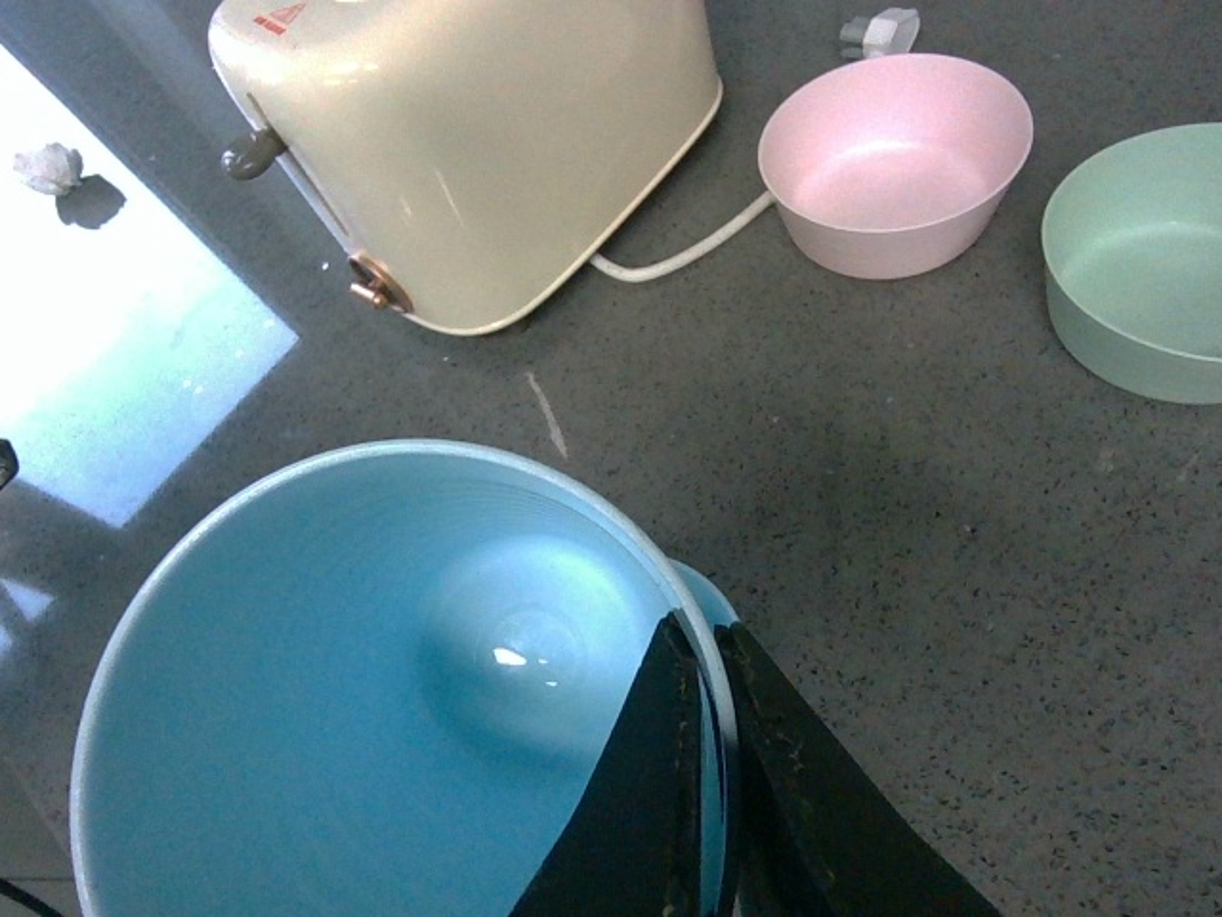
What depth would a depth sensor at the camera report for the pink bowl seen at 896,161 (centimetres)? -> 38.0cm.
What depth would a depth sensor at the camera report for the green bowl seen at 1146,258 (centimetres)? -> 32.0cm.
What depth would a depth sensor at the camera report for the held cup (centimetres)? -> 14.3cm.
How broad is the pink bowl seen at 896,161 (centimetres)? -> 11.4cm.
